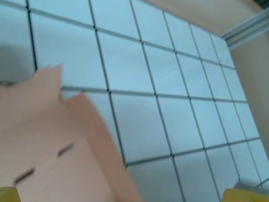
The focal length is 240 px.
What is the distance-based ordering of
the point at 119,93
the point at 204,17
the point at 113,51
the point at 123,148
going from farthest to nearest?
the point at 204,17
the point at 113,51
the point at 119,93
the point at 123,148

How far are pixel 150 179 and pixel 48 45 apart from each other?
0.711ft

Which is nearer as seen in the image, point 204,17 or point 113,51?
point 113,51

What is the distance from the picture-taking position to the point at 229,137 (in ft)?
1.735

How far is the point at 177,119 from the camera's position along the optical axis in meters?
0.417

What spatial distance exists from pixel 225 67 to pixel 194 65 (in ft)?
0.542

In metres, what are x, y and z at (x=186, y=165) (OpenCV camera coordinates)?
(0.084, 0.104, 0.388)

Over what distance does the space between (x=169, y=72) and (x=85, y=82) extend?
199 mm

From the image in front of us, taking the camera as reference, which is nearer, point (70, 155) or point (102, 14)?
point (70, 155)

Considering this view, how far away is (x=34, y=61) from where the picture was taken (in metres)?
0.263

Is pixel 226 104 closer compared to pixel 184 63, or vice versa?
pixel 184 63

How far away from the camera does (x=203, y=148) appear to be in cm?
44.1

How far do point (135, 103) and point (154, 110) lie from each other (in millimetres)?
40

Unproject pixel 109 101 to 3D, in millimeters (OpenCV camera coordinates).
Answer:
(-34, 1, 322)

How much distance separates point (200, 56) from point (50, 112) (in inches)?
16.49

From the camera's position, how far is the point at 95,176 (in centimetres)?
26.2

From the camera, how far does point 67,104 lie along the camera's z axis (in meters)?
0.269

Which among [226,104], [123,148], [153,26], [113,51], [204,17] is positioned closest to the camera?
[123,148]

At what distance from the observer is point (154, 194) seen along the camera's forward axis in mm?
318

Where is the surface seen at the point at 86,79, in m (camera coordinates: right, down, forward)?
(-0.062, -0.027, 0.307)

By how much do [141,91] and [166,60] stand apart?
11.7 cm

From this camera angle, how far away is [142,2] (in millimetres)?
477

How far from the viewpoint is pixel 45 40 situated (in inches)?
11.20
